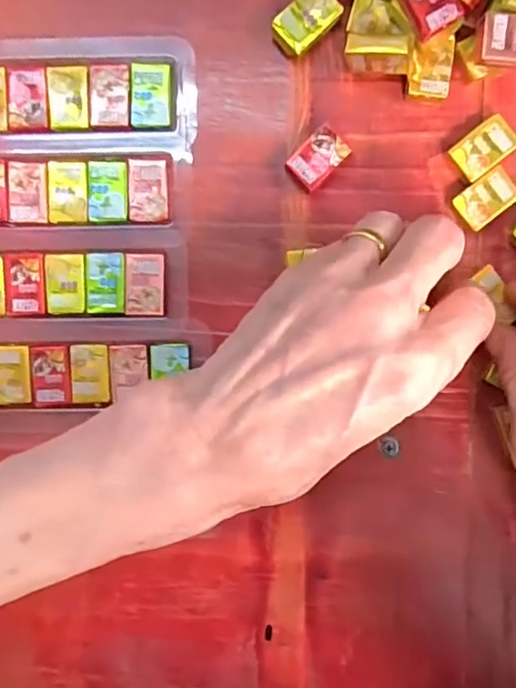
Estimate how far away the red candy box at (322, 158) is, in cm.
23.2
